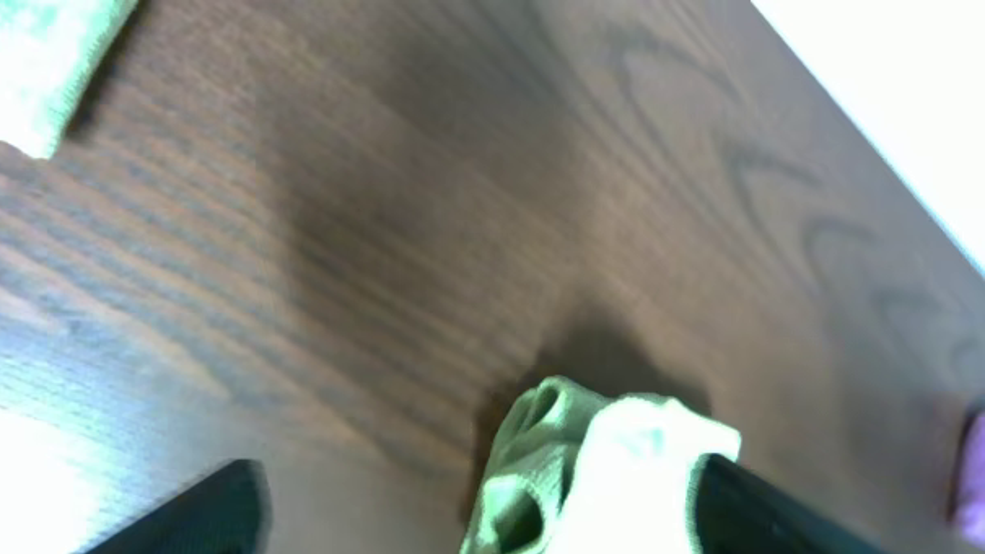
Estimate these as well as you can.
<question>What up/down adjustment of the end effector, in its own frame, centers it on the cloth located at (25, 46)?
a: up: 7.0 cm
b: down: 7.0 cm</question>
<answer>a</answer>
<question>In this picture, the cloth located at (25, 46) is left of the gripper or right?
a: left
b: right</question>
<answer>a</answer>
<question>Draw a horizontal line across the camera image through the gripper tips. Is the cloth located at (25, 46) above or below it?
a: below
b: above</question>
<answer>b</answer>
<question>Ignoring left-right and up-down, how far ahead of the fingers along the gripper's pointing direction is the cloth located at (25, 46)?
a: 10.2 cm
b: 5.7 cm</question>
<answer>a</answer>
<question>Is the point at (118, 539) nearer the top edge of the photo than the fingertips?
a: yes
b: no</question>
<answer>b</answer>
